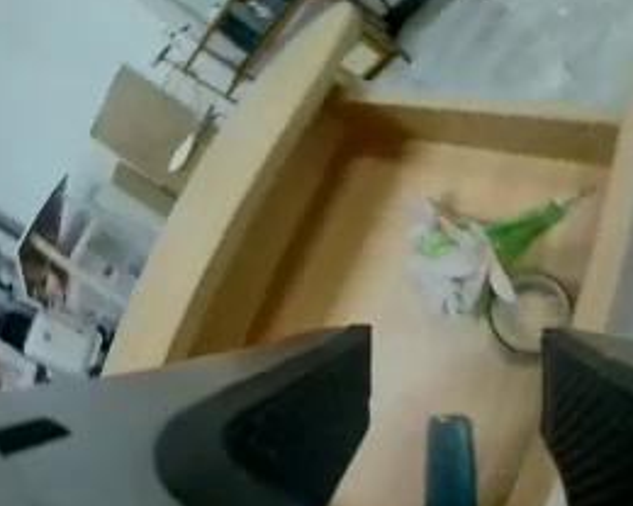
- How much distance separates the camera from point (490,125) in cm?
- I'd estimate 23.1 centimeters.
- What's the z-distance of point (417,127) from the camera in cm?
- Roughly 29.8 centimeters.
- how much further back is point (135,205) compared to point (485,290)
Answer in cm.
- That's about 238.6 centimeters.
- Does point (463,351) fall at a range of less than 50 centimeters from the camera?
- Yes.
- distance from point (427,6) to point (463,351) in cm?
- About 162.5 centimeters, straight-line.
